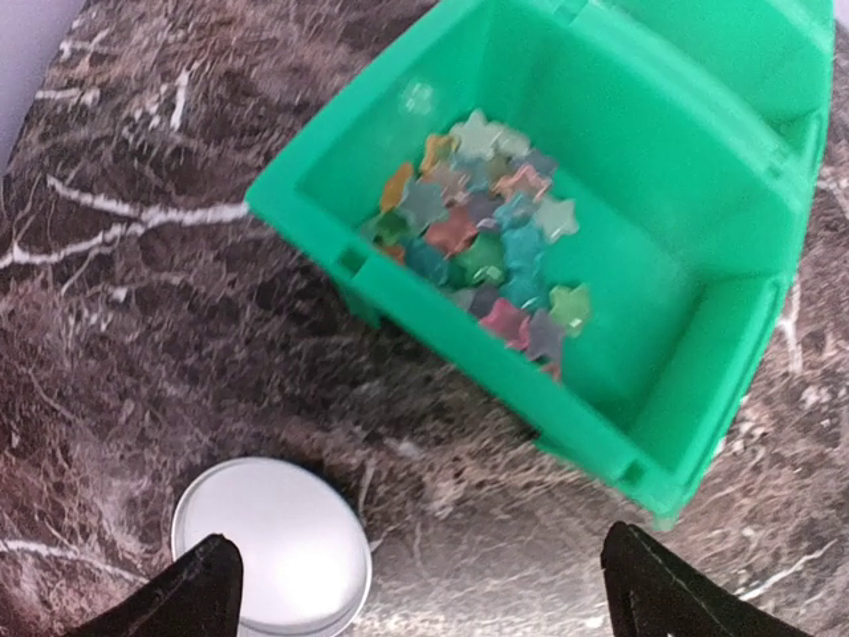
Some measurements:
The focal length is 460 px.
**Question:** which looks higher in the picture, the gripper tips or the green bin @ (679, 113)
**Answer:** The green bin @ (679, 113)

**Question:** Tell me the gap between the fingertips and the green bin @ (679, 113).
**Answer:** 6.0 in

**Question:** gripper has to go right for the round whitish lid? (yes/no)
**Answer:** No

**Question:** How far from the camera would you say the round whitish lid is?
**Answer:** 6.5 in

